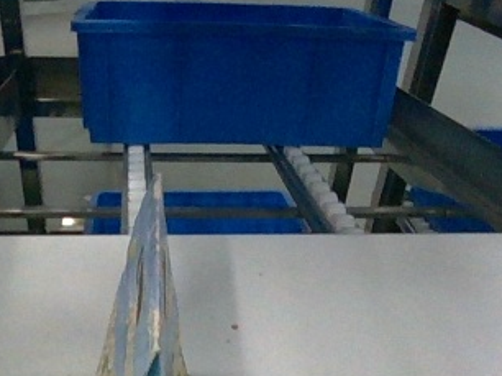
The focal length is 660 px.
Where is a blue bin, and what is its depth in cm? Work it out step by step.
Pixel: (173, 71)
Endpoints: (80, 71), (396, 76)
Size in the image = √((396 - 80)² + (76 - 71)²) = 316 px
Physical size ≈ 43.5 cm
Depth = focal length · physical size / size in the image = 660 · 43.5 / 316 = 90.9 cm
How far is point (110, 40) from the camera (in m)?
0.861
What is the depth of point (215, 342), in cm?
45.2
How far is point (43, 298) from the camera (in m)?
0.484
